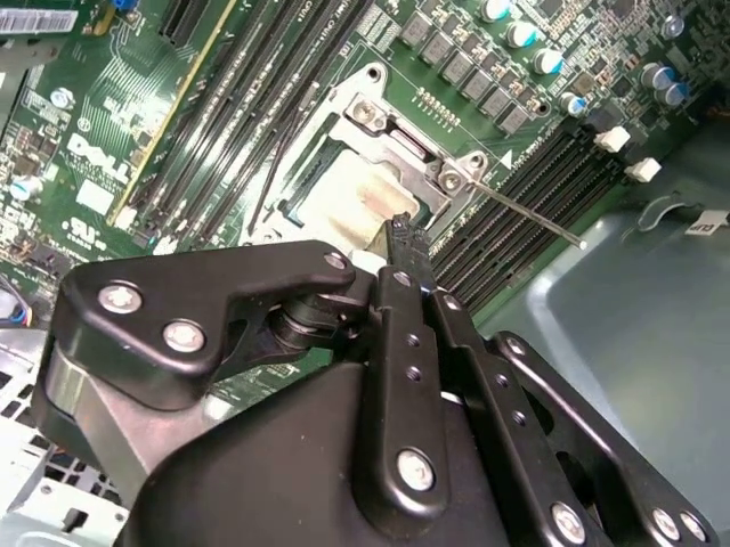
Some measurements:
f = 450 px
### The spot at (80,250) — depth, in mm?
212 millimetres

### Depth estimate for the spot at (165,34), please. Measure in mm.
159 millimetres

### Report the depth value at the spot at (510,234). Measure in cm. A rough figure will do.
21 centimetres

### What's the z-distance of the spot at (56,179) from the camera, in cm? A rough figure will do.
19 centimetres

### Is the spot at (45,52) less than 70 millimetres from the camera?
no

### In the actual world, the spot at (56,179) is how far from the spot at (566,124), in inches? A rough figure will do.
9 inches

